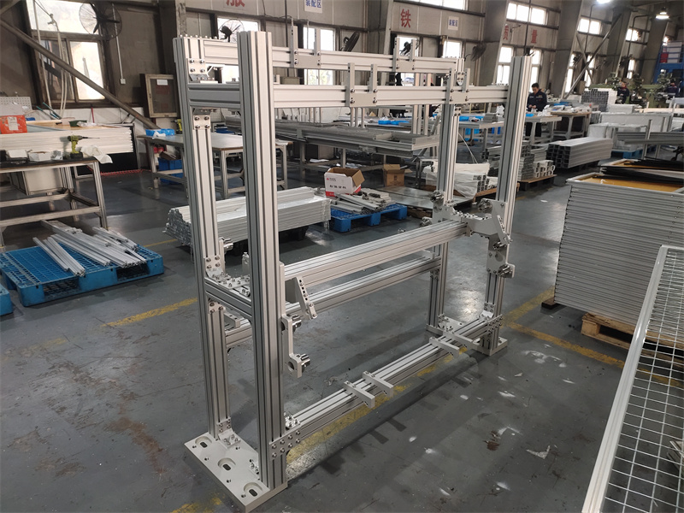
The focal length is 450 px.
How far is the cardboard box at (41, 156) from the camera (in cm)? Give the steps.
Opposite edges: (27, 156), (52, 156)
Real size ≈ 28.7 cm
Size in pixels = 52 − 27 = 25 px
Depth = focal length × real size ÷ size in pixels = 450 × 28.7 ÷ 25 = 516.6 cm
